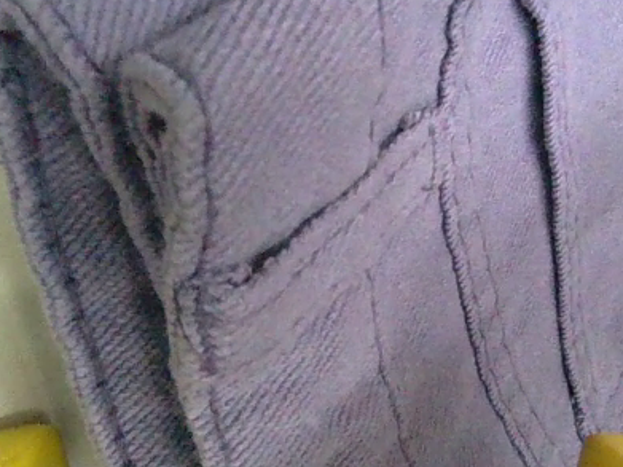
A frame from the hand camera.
(1) Pixel column 47, row 219 is how far from the camera (cm)? No need to be exact. Answer in a sentence.
Solution: Along the camera's viewing axis, pixel column 47, row 219 is 7 centimeters out.
(2) Can you tell how far pixel column 18, row 7 is from the camera (cm)? No need to be exact. Answer in a sentence.
Solution: By my estimate, pixel column 18, row 7 is 6 centimeters from the camera.
(3) How far is pixel column 131, row 313 to pixel column 29, row 361 (cm)? No need to be exact. Answer in a sentence.
Solution: Measured point to point, pixel column 131, row 313 and pixel column 29, row 361 are 3 centimeters apart.
(4) In three-dimensional space, how far apart are pixel column 47, row 219 and pixel column 133, row 364 (cm)? No need to be exact. Answer in a sentence.
Solution: In the real scene, pixel column 47, row 219 and pixel column 133, row 364 are separated by 2 centimeters, point to point.
(5) Distance of pixel column 133, row 364 from the lens (cm)? No need to be exact. Answer in a sentence.
Solution: From where the picture was taken, pixel column 133, row 364 is about 8 centimeters away.
